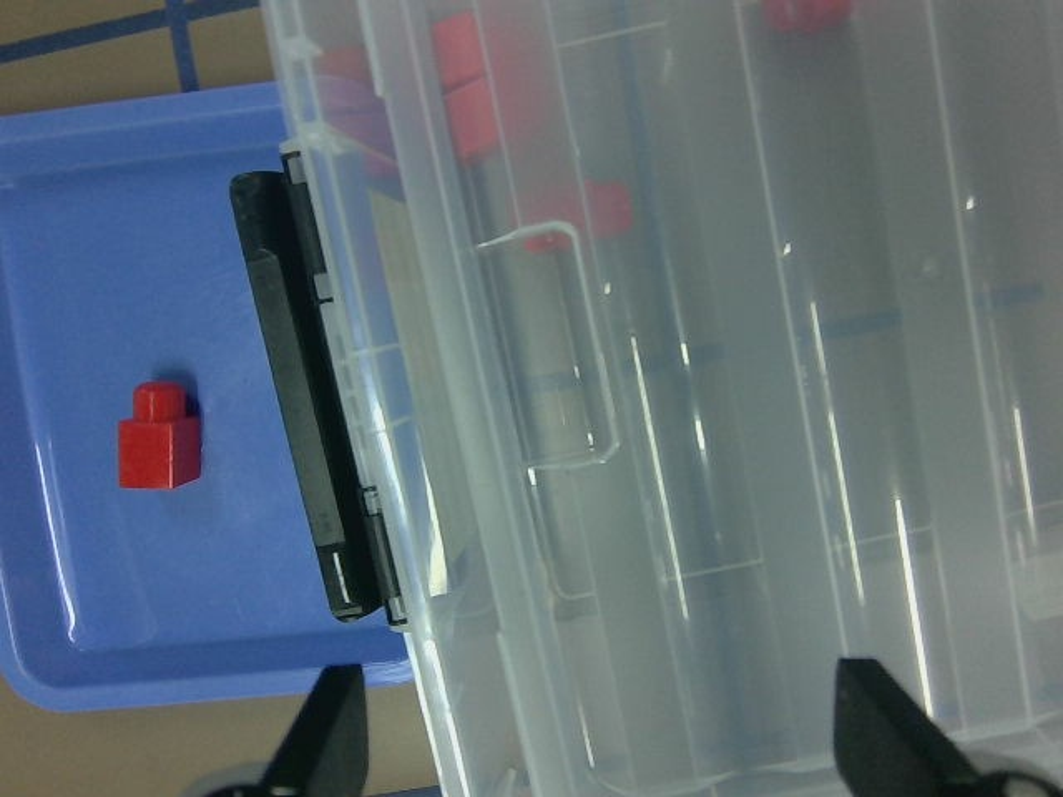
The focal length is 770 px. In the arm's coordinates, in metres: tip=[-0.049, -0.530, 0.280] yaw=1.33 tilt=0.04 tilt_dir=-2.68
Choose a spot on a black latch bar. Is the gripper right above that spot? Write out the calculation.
Black latch bar: pixel (306, 434)
Where the gripper would land: (573, 459)
Error right in the image ≈ -0.104 m
Error up in the image ≈ 0.035 m
Image right, in the arm's axes = (cos(yaw), sin(yaw)) = (cos(1.33), sin(1.33)) = (0.238, 0.971)
Image up, in the arm's axes = (-sin(yaw), cos(yaw)) = (-0.971, 0.238)
Move = error right × image right + error up × image up = -0.104 × (0.238, 0.971) + 0.035 × (-0.971, 0.238) = (-0.059, -0.093) m
New position = tip + move = (-0.049, -0.530) + (-0.059, -0.093) = (-0.108, -0.623) m
Length of the move = √((-0.059)² + (-0.093)²) = 0.110 m
Lined up (within 0.02 m)? 0.110 ≥ 0.02, so no
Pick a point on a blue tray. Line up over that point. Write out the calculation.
Blue tray: pixel (98, 248)
Where the gripper would land: (573, 459)
Error right in the image ≈ -0.267 m
Error up in the image ≈ 0.125 m
Image right, in the arm's axes = (cos(yaw), sin(yaw)) = (cos(1.33), sin(1.33)) = (0.238, 0.971)
Image up, in the arm's axes = (-sin(yaw), cos(yaw)) = (-0.971, 0.238)
Move = error right × image right + error up × image up = -0.267 × (0.238, 0.971) + 0.125 × (-0.971, 0.238) = (-0.185, -0.230) m
New position = tip + move = (-0.049, -0.530) + (-0.185, -0.230) = (-0.234, -0.760) m
Length of the move = √((-0.185)² + (-0.230)²) = 0.295 m
Lined up before moving (within 0.02 m)? 0.295 ≥ 0.02, so no
